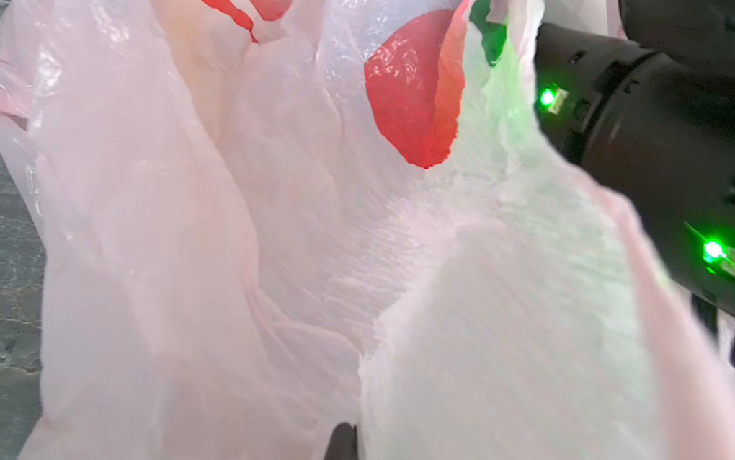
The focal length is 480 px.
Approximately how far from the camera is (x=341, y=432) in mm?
89

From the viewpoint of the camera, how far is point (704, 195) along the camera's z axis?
111 millimetres

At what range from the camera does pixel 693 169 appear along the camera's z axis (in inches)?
4.43

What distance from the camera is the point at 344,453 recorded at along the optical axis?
0.09m

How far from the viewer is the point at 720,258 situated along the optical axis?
0.367 ft

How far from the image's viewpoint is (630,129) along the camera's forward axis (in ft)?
0.41

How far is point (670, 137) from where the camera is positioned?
0.385 feet

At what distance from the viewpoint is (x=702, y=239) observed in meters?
0.11

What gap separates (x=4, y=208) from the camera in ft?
0.60
